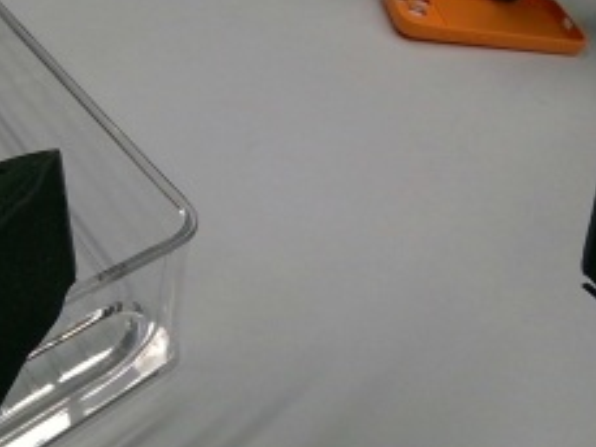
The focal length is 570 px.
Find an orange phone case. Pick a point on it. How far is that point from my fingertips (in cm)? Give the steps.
Where the fingertips would meet: at (343, 184), depth: about 11.2 cm
Orange phone case: at (441, 11), depth: about 43.6 cm
Ahead = object depth - fingertip depth = 43.6 - 11.2 = 32.4 cm
Right of the fingertips: about 10.4 cm
Down from the fingertips: about -12.8 cm
Straight-line distance = sqrt(ahead^2 + right^2 + down^2) = sqrt(32.4^2 + 10.4^2 + (-12.8)^2) = 36.4 cm
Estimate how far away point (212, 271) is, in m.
0.234
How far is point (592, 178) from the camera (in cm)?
32.3
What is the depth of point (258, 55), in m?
0.357
